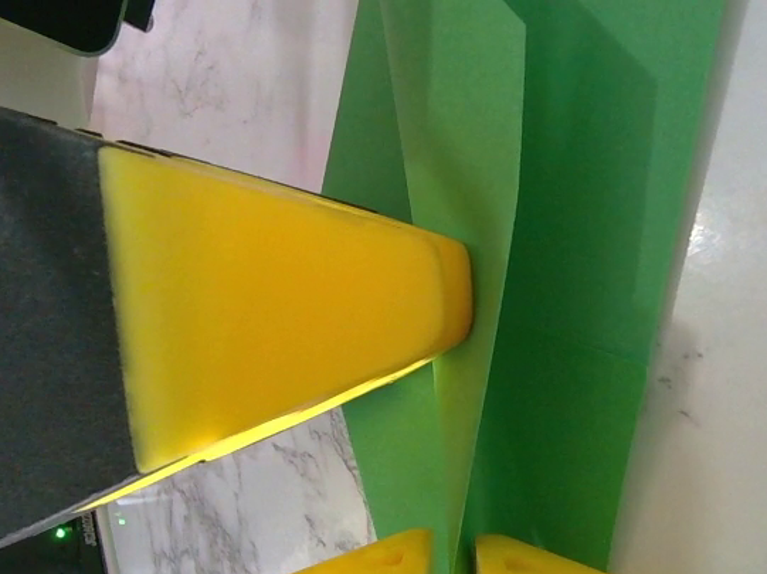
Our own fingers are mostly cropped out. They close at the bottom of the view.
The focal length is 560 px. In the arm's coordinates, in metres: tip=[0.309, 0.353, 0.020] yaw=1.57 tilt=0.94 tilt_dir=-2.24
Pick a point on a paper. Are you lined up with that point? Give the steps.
Paper: pixel (597, 282)
Spot straight below the gripper: (456, 560)
Gap right in the picture: about 0.024 m
Gap up in the picture: about 0.044 m
Picture right, in the arm's axes = (cos(yaw), sin(yaw)) = (cos(1.57), sin(1.57)) = (0.001, 1.000)
Picture up, in the arm's axes = (-sin(yaw), cos(yaw)) = (-1.000, 0.001)
Move = gap right * picture right + gap up * picture up = 0.024 * (0.001, 1.000) + 0.044 * (-1.000, 0.001) = (-0.044, 0.024) m
New position = tip + move = (0.309, 0.353) + (-0.044, 0.024) = (0.265, 0.377) m
Distance to move = sqrt((-0.044)^2 + 0.024^2) = 0.050 m
Lined up (within 0.02 m)? 0.050 >= 0.02, so no
